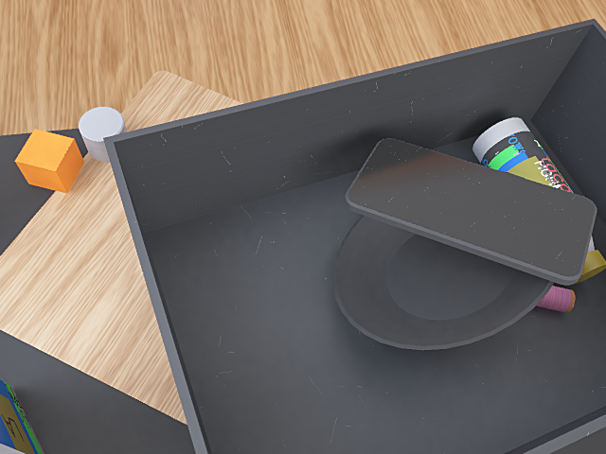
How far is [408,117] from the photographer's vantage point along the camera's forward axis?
0.460 m

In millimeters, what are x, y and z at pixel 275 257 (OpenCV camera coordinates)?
(-22, 24, 456)

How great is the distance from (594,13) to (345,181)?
1.643 m

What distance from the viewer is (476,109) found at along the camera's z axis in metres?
0.490

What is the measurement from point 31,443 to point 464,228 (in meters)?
0.304

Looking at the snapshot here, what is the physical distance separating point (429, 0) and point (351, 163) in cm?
142.3

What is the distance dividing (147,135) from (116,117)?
130 mm

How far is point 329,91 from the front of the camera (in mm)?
392

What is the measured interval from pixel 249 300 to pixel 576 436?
23.8cm

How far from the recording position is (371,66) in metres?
1.570

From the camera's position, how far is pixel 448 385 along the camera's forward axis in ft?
1.367

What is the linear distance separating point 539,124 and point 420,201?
0.222 m

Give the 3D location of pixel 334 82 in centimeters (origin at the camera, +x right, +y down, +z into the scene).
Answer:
(2.2, -9.9, 39.4)

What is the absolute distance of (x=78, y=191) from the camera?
0.475 meters

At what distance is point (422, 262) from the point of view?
17.36 inches

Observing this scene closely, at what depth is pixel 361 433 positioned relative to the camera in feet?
1.299

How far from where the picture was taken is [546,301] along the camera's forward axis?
1.439 ft

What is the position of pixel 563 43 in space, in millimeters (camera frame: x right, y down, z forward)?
(208, -146, 453)
